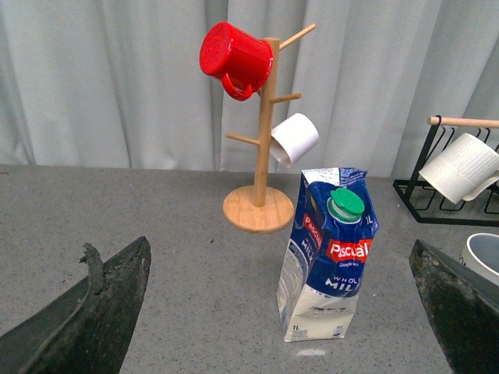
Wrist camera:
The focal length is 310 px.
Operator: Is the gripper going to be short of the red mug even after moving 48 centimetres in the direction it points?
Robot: No
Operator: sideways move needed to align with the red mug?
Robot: 2.6 centimetres to the left
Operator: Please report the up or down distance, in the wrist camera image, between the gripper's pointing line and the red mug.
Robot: 2.0 centimetres up
